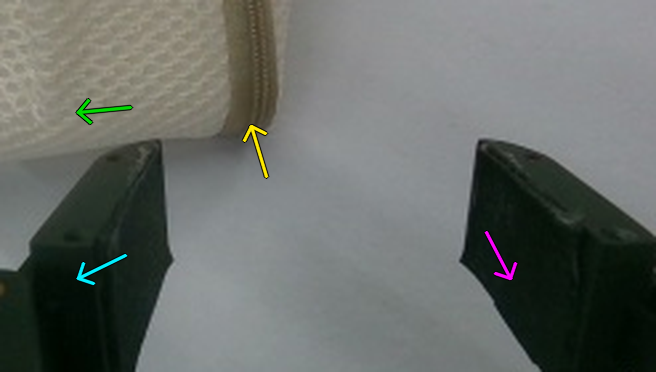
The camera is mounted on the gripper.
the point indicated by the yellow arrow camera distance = 16.2 cm
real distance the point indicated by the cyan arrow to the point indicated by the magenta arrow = 6.4 cm
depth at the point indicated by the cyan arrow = 6.8 cm
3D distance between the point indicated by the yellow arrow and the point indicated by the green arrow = 4.6 cm
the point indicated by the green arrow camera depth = 14.1 cm
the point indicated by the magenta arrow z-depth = 9.3 cm
